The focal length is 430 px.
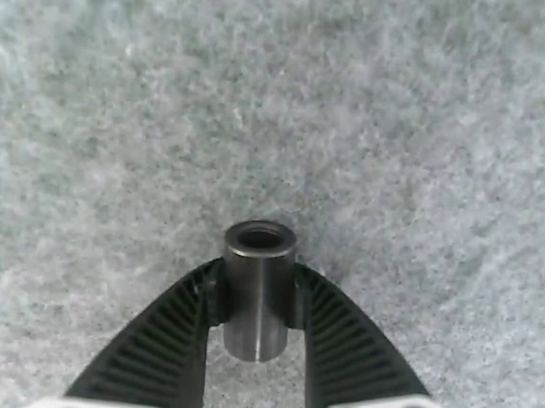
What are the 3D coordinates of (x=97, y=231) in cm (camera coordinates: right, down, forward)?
(-5.0, 0.8, 12.5)

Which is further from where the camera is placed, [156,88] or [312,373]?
[156,88]

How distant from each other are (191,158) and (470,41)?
0.077m

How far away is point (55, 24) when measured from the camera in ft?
0.351

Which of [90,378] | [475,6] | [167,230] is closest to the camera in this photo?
[90,378]

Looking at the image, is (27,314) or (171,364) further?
(27,314)

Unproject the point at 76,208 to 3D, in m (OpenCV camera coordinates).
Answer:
(-0.055, 0.001, 0.123)

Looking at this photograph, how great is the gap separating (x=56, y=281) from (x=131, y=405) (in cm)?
6.8

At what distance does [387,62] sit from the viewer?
0.108 metres

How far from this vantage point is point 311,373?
0.087 meters

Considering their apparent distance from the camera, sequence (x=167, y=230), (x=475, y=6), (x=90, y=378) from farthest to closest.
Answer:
(x=167, y=230) → (x=475, y=6) → (x=90, y=378)

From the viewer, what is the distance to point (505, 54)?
10.7 centimetres

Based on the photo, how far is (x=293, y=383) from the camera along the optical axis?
0.142m

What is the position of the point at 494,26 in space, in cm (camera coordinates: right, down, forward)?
(5.5, -4.4, 10.5)

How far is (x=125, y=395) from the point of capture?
0.260ft

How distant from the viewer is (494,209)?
4.75 inches

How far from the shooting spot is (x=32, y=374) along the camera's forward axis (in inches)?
5.60

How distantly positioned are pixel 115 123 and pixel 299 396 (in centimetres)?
10.4

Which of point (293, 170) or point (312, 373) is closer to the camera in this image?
point (312, 373)

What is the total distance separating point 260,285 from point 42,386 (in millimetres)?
91

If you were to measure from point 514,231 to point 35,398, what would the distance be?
162 mm

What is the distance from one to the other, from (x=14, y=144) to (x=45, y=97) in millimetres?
16

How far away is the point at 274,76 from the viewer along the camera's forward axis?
0.109 metres
